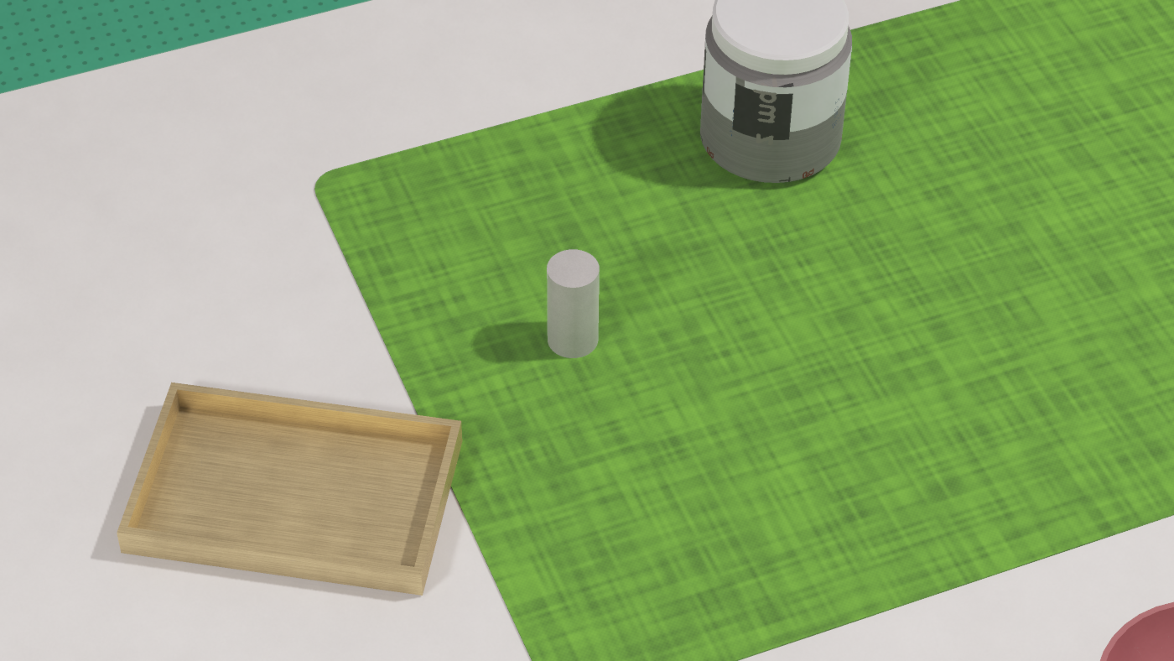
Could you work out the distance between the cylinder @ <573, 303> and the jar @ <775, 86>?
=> roughly 0.6 feet
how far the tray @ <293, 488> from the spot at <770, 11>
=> roughly 1.3 feet
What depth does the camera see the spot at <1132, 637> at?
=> roughly 4.3 feet
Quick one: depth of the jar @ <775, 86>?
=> roughly 4.9 feet
